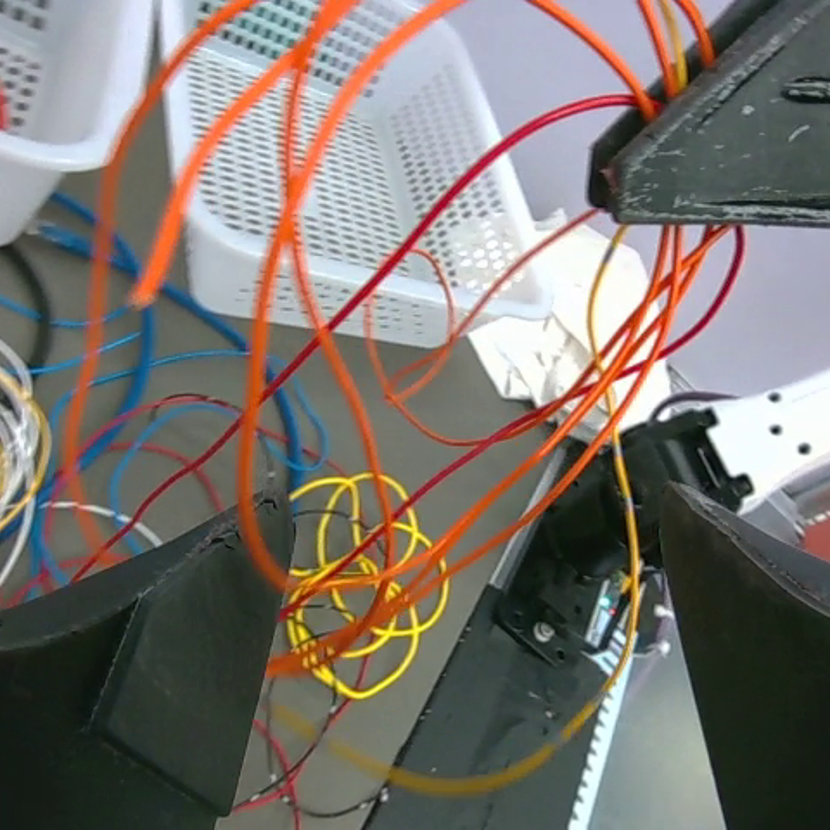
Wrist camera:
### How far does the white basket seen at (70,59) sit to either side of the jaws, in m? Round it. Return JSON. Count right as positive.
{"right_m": -0.26}

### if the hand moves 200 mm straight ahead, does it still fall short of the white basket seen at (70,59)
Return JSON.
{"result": true}

